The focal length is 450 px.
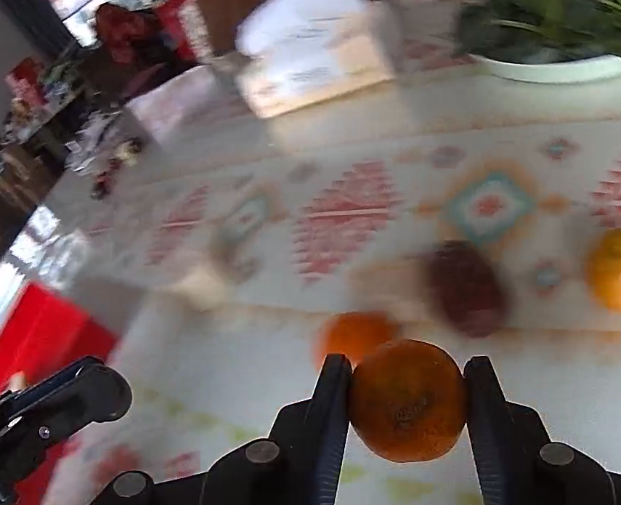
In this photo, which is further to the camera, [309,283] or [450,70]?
[450,70]

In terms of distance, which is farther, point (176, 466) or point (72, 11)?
point (72, 11)

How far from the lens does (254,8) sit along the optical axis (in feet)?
2.88

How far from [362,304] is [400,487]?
9.6cm

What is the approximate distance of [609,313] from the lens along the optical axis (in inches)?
5.88

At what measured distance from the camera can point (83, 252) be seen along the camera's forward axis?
0.50 m

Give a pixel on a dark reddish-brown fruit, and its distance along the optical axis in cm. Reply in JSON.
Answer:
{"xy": [466, 288], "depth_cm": 16.5}

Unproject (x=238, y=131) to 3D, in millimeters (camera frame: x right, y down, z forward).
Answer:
(-81, -128, 467)

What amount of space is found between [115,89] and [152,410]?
12.137ft

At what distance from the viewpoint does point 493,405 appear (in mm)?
89

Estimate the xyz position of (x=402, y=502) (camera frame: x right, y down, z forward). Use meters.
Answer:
(0.031, 0.097, 0.151)

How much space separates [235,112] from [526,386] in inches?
17.99

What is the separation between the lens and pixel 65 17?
15.901 ft

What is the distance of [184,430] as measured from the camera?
0.24 metres

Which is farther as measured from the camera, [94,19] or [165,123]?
[94,19]

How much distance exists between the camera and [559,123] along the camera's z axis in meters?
0.23

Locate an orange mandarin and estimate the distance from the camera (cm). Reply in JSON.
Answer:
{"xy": [408, 399], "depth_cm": 10.2}

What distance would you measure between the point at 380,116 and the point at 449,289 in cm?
20.4

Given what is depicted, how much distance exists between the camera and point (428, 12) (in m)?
0.45
